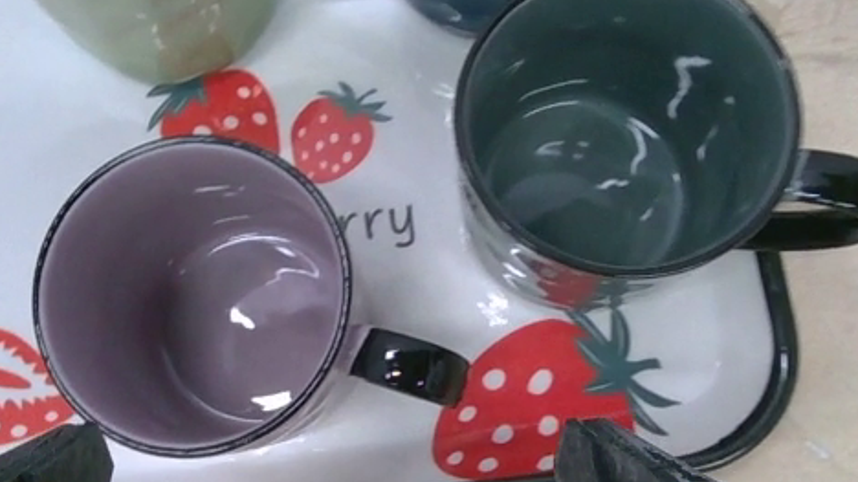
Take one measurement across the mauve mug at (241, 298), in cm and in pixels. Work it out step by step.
Real span ≈ 8.5 cm
Opposite edges: (207, 138), (271, 437)
Span in pixels = √((271 - 207)² + (437 - 138)²) = 306 px
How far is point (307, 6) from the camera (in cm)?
31.8
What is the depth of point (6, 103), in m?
0.323
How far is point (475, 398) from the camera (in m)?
0.287
